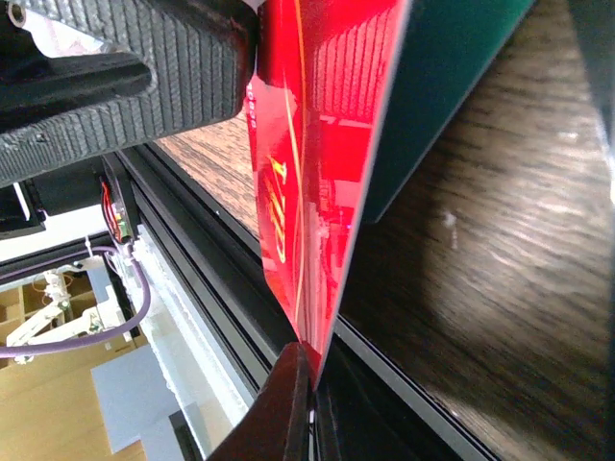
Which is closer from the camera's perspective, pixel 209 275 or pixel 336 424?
pixel 336 424

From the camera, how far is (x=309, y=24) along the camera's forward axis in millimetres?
55

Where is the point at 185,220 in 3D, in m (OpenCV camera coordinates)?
(-0.067, -0.006, 0.209)

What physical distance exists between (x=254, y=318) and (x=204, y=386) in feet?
0.667

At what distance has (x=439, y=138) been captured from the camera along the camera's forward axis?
0.052m

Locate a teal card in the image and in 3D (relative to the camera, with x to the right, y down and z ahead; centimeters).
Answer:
(452,86), at (1.8, -1.8, 4.6)

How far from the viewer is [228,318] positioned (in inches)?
6.93

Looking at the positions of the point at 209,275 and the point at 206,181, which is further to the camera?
the point at 209,275

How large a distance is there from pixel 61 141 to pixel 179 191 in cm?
16.3

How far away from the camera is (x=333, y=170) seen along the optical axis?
60mm

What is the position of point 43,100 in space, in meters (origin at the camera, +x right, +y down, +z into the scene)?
(-0.049, -0.024, 0.069)

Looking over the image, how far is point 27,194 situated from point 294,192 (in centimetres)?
35.5

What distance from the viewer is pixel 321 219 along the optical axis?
0.221 ft

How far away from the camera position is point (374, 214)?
0.067 m

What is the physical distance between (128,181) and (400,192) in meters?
0.293

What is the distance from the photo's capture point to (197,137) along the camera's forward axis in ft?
0.450

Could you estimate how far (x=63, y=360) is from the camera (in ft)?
12.285

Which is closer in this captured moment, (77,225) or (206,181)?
(206,181)
